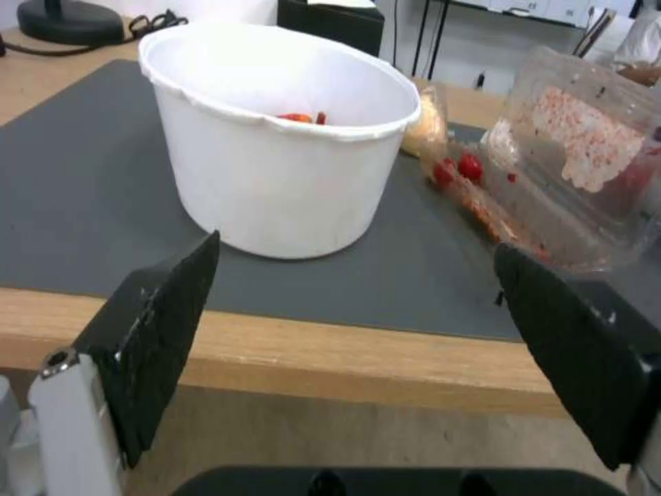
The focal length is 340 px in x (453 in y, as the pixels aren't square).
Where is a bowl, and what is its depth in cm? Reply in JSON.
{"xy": [276, 151], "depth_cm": 21.1}
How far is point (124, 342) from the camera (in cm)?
7.1
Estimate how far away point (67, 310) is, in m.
0.206
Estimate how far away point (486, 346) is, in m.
0.243
